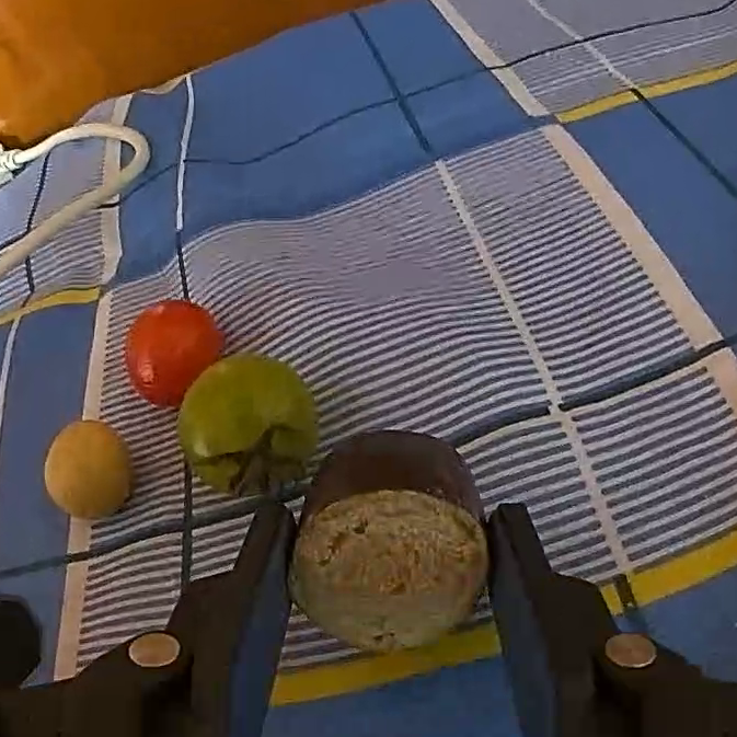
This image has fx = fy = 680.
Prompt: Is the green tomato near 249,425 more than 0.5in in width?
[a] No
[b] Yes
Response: [b]

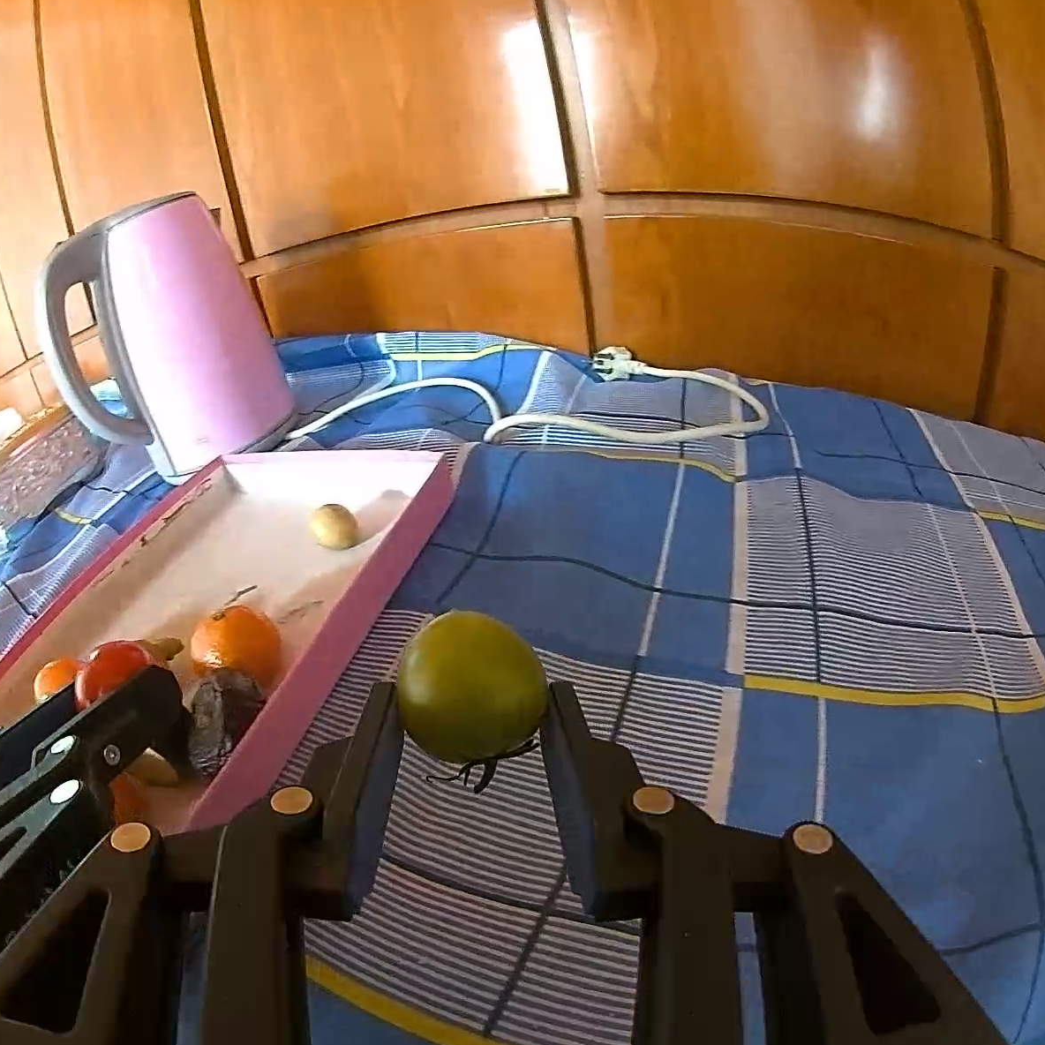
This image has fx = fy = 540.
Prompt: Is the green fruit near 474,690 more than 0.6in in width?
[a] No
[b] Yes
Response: [b]

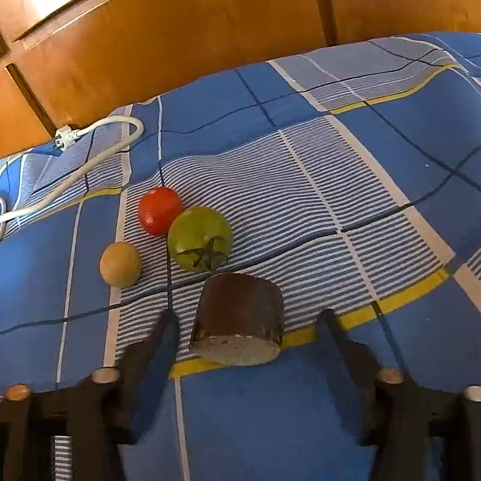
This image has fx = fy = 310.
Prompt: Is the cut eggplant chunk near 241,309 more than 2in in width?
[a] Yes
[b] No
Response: [b]

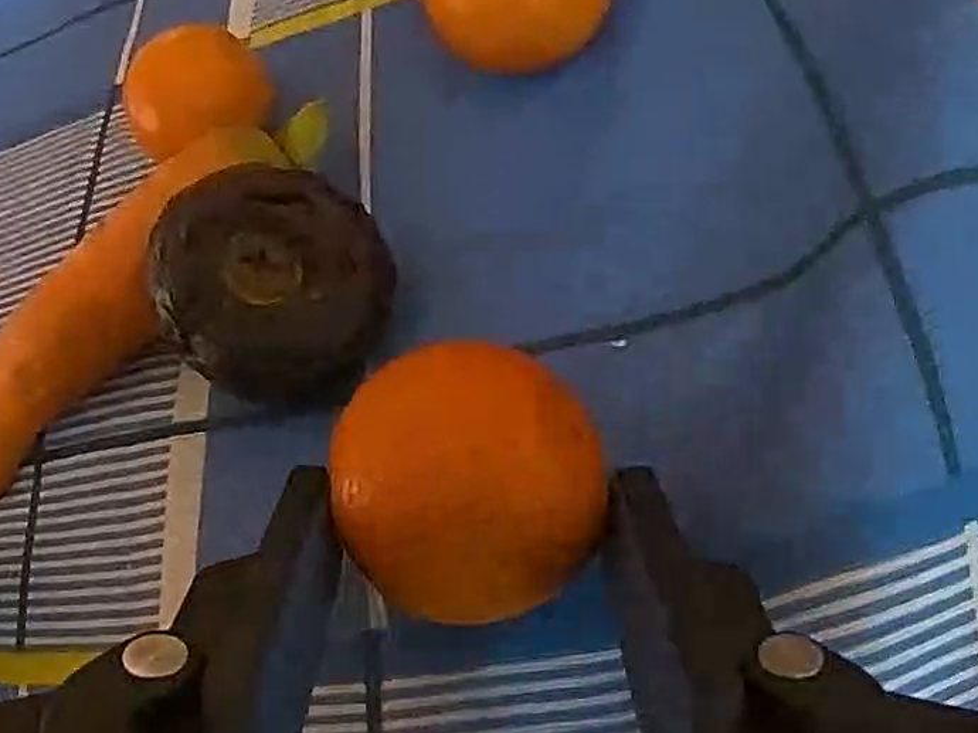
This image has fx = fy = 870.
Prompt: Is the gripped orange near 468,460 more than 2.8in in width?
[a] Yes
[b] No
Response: [b]

